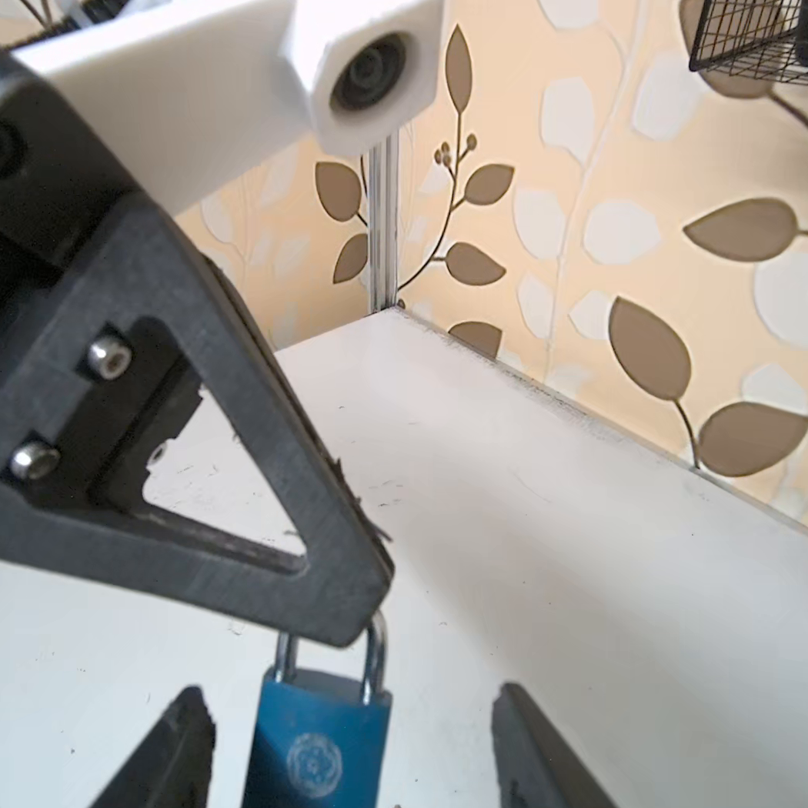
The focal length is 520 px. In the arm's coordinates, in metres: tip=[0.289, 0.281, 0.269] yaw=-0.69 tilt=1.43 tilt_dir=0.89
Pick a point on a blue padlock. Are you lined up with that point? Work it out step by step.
Blue padlock: at (316, 760)
Spot straight below the gripper: (347, 713)
Error right in the image ~ -0.006 m
Error up in the image ~ -0.006 m
Image right, in the arm's axes = (cos(yaw), sin(yaw)) = (cos(-0.69), sin(-0.69)) = (0.771, -0.637)
Image up, in the arm's axes = (-sin(yaw), cos(yaw)) = (0.637, 0.771)
Move = error right * image right + error up * image up = -0.006 * (0.771, -0.637) + (-0.006) * (0.637, 0.771) = (-0.008, -0.001) m
Goal = tip + move = (0.289, 0.281) + (-0.008, -0.001) = (0.281, 0.280) m
Distance to move = sqrt((-0.008)**2 + (-0.001)**2) = 0.008 m
Lined up (within 0.02 m)? 0.008 < 0.02, so yes
